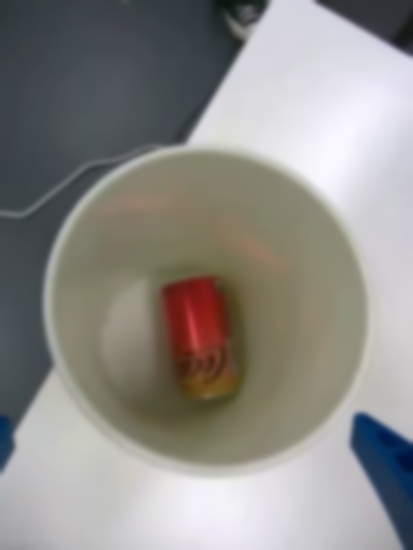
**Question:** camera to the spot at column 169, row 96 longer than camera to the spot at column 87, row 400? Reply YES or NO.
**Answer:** YES.

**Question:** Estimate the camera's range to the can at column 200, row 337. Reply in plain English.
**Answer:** The estimated depth of the can at column 200, row 337 from the camera is 0.426 metres.

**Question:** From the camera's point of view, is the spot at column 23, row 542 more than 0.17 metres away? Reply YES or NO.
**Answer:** YES.

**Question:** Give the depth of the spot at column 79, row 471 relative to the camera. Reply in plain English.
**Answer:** Judging by eye, the spot at column 79, row 471 is 0.446 metres from the camera.

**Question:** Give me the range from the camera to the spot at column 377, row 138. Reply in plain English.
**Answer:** The camera is separated from the spot at column 377, row 138 by 0.654 metres.

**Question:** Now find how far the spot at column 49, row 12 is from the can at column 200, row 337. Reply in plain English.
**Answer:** Straight-line distance, the can at column 200, row 337 to the spot at column 49, row 12: 1.485 metres.

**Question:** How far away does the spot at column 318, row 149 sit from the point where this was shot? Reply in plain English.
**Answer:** The z-distance from the camera to the spot at column 318, row 149 is 0.627 metres.

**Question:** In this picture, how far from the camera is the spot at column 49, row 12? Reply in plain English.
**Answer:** Seen from the camera, the spot at column 49, row 12 lies at a depth of 1.486 metres.

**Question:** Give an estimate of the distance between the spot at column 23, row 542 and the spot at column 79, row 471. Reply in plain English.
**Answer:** The Euclidean distance from the spot at column 23, row 542 to the spot at column 79, row 471 measures 0.081 metres.

